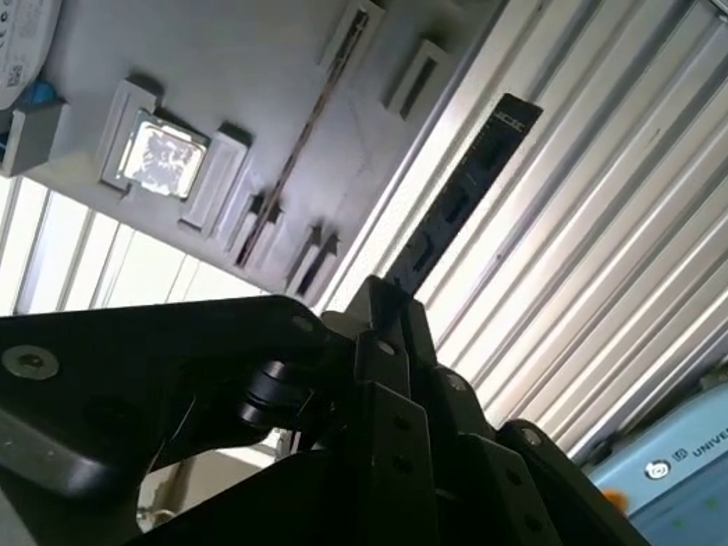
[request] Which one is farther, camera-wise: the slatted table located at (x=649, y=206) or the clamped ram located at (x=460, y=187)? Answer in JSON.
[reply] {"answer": "slatted table"}
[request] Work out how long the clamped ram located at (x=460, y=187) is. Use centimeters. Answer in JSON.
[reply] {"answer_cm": 5.6}
